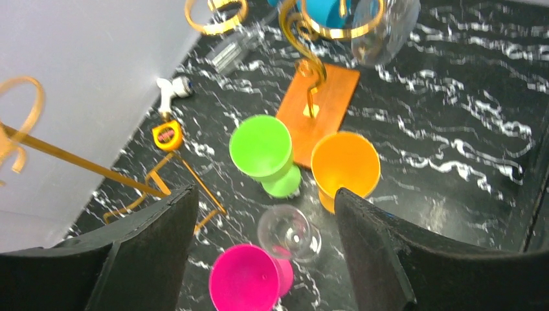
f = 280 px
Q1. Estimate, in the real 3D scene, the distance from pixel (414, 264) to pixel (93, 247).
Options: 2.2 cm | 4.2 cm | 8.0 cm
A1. 8.0 cm

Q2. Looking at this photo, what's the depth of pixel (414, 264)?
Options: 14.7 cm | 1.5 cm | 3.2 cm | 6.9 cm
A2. 6.9 cm

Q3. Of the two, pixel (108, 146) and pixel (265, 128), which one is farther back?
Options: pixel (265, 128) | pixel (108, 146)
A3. pixel (108, 146)

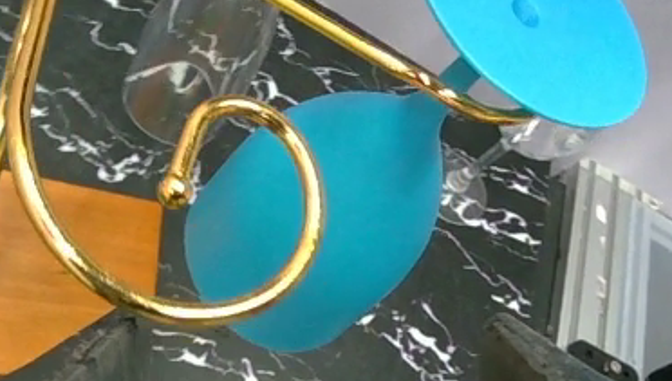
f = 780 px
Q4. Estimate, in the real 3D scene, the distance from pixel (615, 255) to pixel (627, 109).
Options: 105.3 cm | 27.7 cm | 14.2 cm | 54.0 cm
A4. 54.0 cm

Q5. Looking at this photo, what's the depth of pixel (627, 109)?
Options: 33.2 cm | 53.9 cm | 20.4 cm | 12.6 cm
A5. 20.4 cm

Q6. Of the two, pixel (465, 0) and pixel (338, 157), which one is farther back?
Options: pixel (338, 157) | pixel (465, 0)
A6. pixel (338, 157)

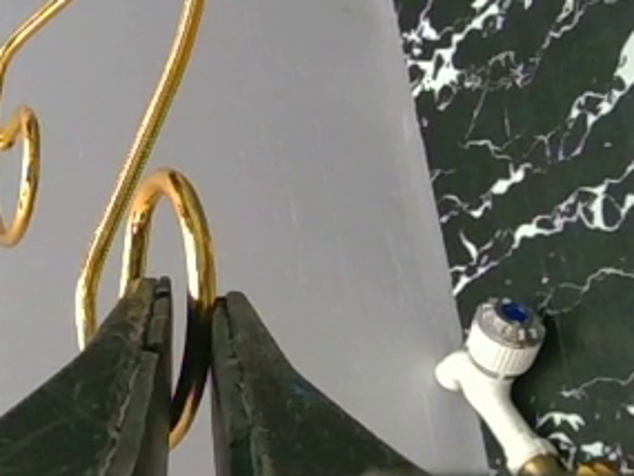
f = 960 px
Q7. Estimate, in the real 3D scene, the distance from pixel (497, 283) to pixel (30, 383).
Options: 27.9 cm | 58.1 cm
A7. 27.9 cm

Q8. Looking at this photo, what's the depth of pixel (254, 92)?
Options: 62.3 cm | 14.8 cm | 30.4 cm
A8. 62.3 cm

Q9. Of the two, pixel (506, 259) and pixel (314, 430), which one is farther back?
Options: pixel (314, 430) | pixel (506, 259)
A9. pixel (506, 259)

